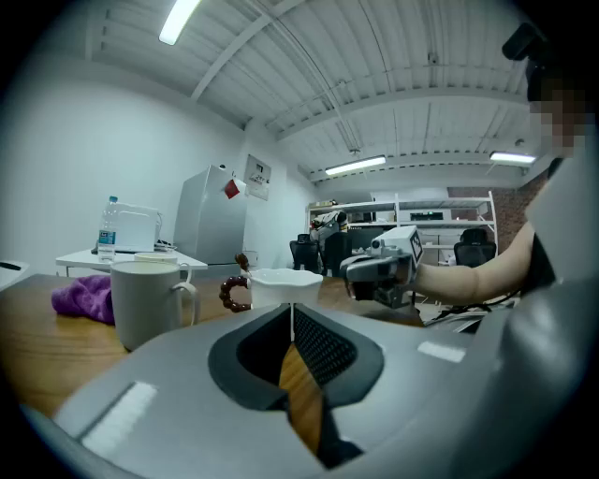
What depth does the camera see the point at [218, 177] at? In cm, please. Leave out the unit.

120.4

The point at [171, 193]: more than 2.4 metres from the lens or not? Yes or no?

No.

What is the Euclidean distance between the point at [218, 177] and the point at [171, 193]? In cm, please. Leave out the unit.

64.0

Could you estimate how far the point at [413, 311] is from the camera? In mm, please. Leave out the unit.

294

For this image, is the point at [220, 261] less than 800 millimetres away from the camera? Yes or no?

No.

